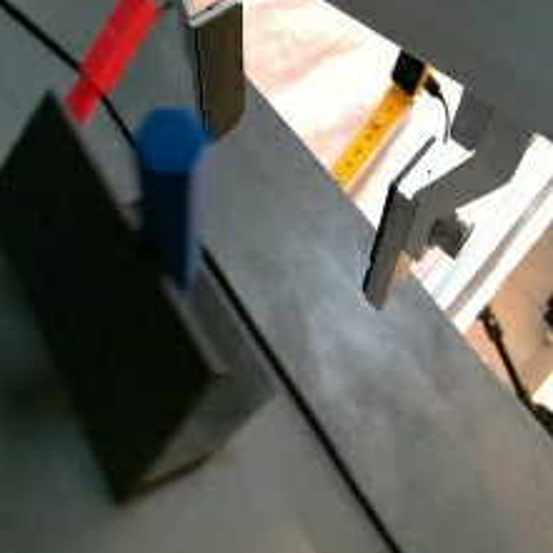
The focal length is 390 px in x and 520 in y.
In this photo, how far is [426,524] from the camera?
32.3cm

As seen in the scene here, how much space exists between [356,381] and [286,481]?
0.492ft

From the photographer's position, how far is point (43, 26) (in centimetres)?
40.3

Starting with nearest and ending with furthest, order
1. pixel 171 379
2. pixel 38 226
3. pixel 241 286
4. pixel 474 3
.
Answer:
1. pixel 474 3
2. pixel 171 379
3. pixel 38 226
4. pixel 241 286

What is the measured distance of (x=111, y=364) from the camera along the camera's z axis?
0.442 feet

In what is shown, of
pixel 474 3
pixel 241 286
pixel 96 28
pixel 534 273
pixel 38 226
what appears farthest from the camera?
pixel 534 273

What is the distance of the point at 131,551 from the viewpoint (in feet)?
0.396

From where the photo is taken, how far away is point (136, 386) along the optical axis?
5.14 inches

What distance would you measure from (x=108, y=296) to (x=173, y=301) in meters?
0.027

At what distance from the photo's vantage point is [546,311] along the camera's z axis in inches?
182.46

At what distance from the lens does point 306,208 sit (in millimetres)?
459

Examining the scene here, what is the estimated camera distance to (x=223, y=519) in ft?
0.548

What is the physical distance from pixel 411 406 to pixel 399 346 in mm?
49

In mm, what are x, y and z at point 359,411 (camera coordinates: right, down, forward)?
(74, 91, 355)

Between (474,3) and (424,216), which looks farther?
(424,216)

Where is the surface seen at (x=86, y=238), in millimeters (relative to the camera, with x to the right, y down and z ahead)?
(-71, -11, 144)

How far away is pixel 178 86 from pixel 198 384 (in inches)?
17.63

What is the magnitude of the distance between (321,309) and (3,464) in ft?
1.041

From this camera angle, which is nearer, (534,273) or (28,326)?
(28,326)

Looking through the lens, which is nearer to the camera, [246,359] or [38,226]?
[38,226]

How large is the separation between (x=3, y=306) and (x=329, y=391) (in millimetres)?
271

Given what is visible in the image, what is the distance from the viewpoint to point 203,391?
12.2 centimetres

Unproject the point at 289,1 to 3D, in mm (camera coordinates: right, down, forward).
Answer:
(20, -326, 613)
